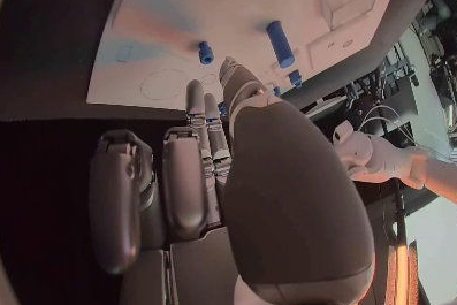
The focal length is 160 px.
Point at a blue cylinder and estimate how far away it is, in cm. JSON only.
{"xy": [279, 40], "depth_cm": 14.1}
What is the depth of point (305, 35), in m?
0.20
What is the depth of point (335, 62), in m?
0.33
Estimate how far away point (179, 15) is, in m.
0.11
